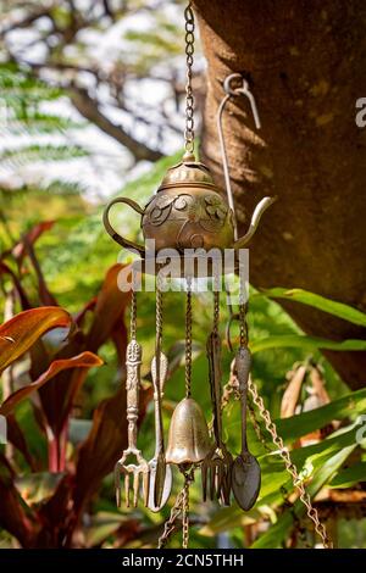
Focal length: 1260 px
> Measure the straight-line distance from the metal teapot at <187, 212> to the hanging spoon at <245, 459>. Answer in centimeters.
Somewhere around 20.3 centimeters.
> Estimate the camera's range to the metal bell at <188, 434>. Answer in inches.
About 38.9 inches.
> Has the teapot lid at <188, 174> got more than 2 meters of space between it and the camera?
No
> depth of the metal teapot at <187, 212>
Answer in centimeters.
The camera is 98.6 centimeters from the metal teapot at <187, 212>.
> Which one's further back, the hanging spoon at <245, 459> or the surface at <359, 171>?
The surface at <359, 171> is the more distant one.
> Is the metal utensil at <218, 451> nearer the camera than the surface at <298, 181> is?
Yes
